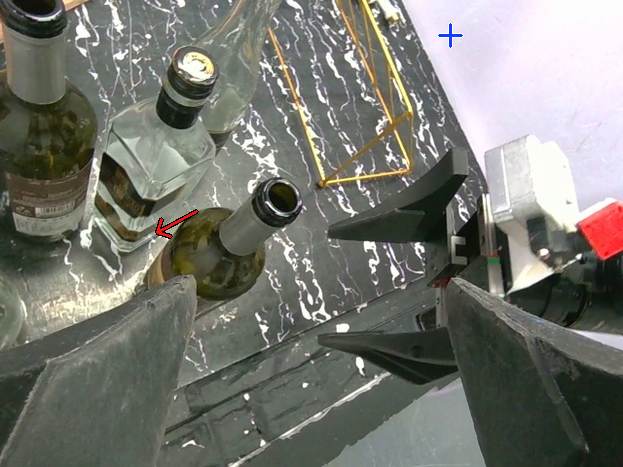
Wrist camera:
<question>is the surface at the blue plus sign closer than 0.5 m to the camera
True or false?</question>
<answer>False.</answer>
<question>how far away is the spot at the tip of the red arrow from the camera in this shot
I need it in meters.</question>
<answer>Somewhere near 0.488 m.</answer>
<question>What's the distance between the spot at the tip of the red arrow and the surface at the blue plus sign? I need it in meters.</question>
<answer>~0.763 m</answer>
